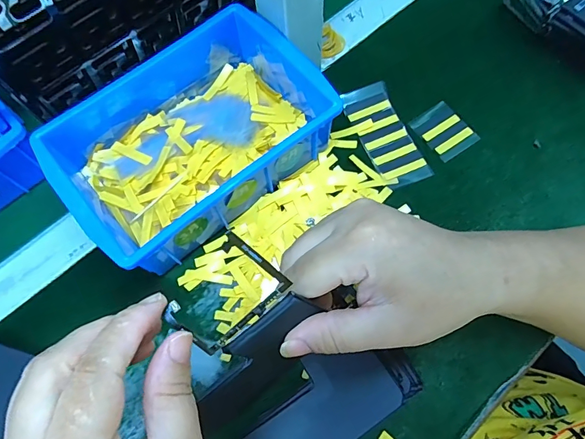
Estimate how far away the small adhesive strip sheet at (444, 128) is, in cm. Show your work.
Endpoints: (425, 112), (463, 151)
True span ≈ 4.9 cm
Span in pixels = sqrt((463 - 425)^2 + (151 - 112)^2) = 54 px
Focal length ≈ 410 px
Depth = focal length * true span / span in pixels = 410 * 4.9 / 54 = 37.2 cm
